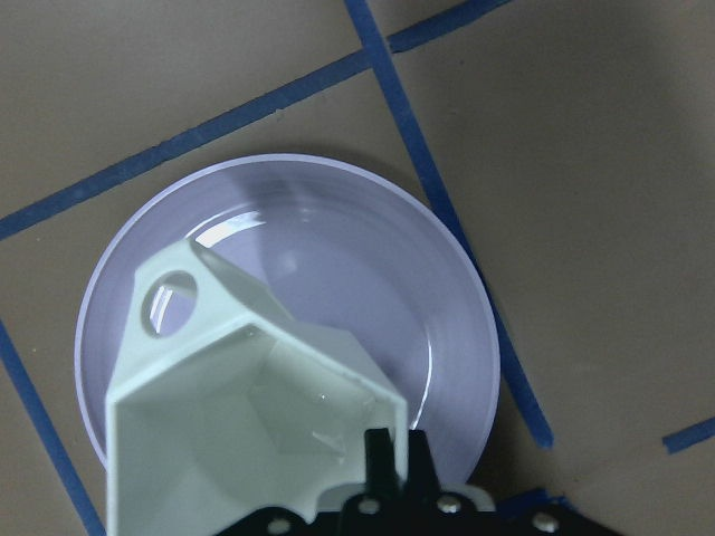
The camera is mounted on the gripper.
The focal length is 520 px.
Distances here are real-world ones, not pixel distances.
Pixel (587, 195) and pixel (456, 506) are 7.4 inches apart.
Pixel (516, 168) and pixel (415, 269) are 2.8 inches apart.
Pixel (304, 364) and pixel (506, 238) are 4.5 inches apart.
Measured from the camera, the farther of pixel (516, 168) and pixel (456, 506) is pixel (516, 168).
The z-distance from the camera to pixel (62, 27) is 9.9 inches.
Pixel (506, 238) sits 10.0 inches from the camera.
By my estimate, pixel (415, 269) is 9.9 inches from the camera.
